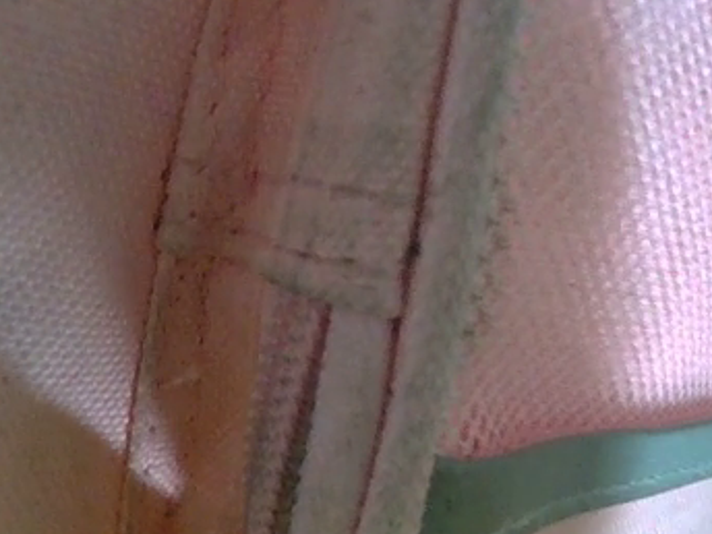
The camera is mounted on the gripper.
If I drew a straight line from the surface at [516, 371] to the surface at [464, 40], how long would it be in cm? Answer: 3.0 centimeters
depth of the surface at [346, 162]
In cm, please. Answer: 7.3 centimeters
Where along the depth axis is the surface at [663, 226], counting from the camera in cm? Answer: 8.0 centimeters
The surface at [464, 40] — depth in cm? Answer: 6.7 centimeters
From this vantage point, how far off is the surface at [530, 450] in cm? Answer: 7.7 centimeters
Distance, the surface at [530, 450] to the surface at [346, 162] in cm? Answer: 3.2 centimeters
